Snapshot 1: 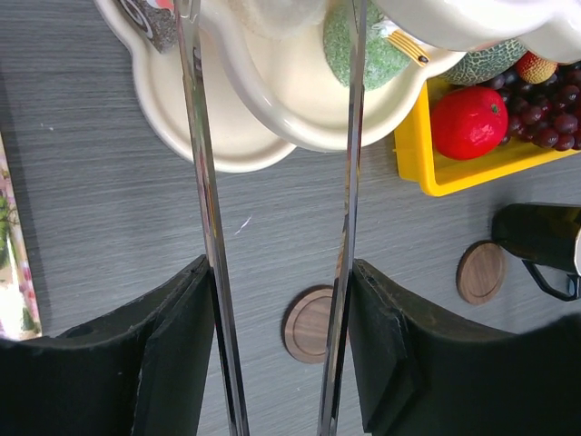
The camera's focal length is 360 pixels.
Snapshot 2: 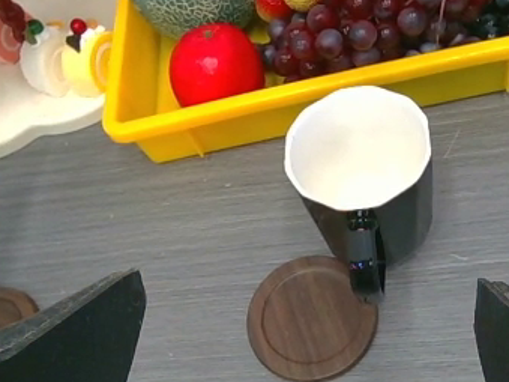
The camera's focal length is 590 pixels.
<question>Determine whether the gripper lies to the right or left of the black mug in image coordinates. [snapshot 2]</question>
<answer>Left</answer>
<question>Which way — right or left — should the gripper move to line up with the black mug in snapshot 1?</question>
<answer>Right</answer>
